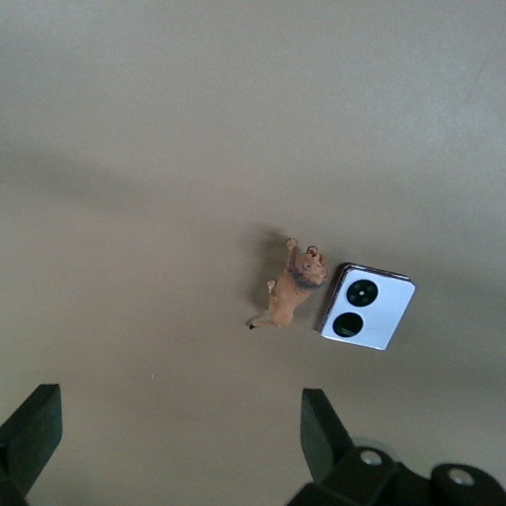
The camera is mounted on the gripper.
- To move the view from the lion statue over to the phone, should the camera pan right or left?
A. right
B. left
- A
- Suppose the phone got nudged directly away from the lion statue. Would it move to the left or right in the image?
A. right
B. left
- A
